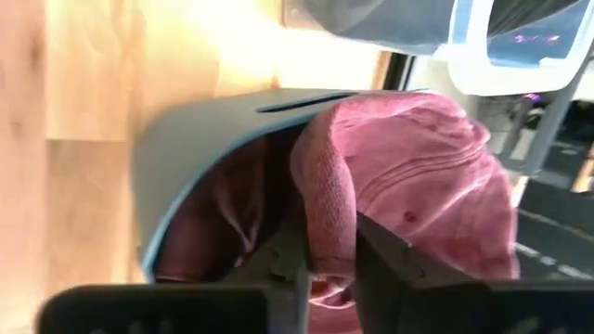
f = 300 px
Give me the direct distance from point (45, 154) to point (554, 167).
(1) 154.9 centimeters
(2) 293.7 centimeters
(2)
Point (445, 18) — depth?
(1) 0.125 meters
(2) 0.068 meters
(1)
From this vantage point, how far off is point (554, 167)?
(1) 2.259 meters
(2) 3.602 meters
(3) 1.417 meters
(1)
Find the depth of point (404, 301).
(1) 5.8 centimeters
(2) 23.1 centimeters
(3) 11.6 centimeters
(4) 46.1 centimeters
(1)
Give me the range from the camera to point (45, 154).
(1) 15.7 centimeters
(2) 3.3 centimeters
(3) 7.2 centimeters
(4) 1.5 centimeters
(1)
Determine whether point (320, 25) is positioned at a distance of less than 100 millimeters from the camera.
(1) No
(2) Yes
(1)
